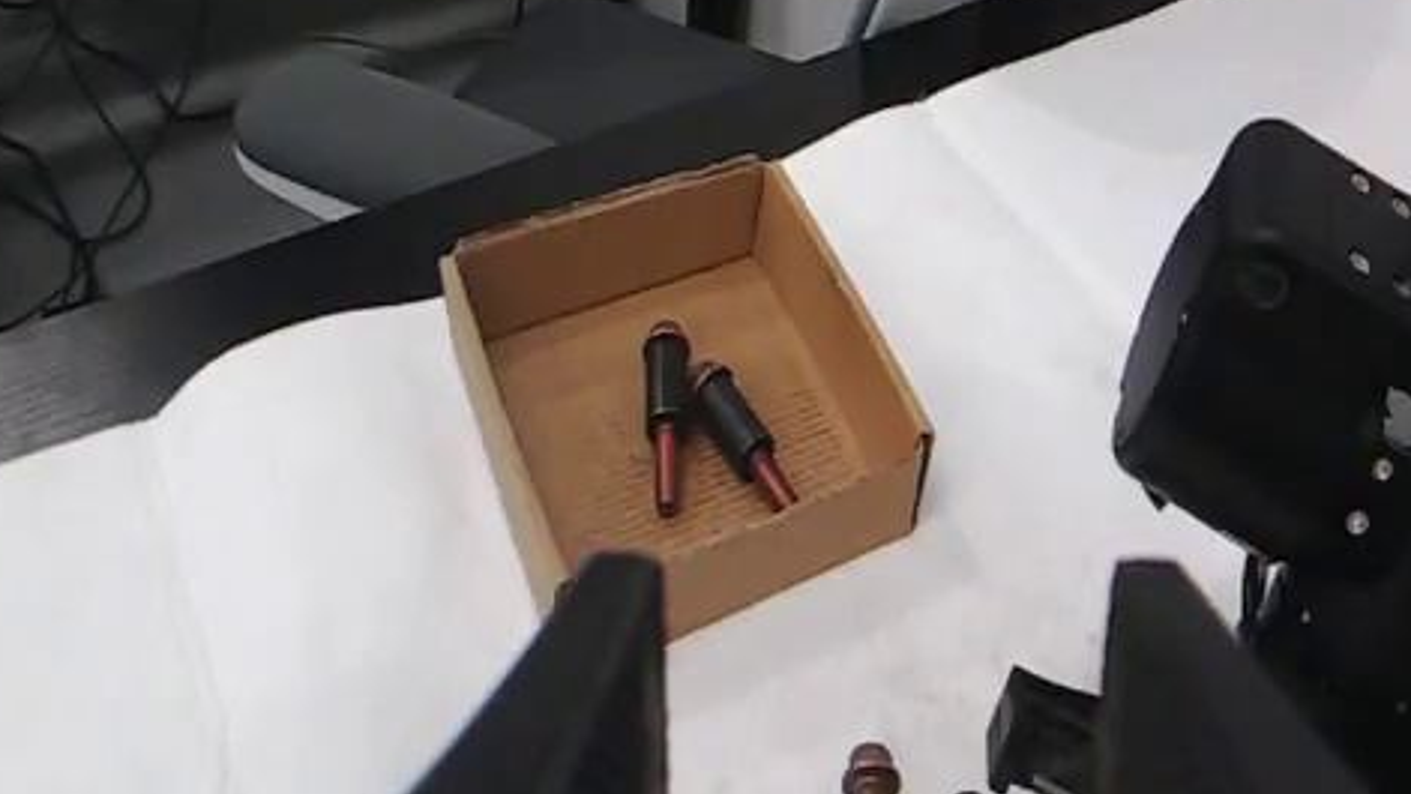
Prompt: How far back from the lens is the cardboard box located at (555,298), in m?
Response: approx. 0.520 metres

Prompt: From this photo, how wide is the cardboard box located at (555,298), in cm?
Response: approx. 12.9 centimetres

